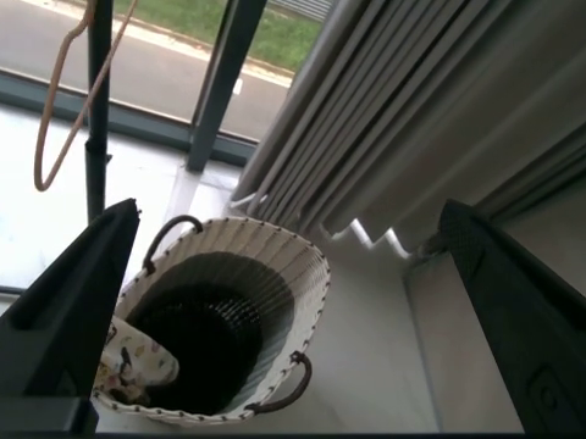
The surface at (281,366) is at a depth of 760 millimeters.
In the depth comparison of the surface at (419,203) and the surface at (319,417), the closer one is the surface at (319,417).
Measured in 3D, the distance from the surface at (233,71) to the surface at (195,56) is 218 millimeters.
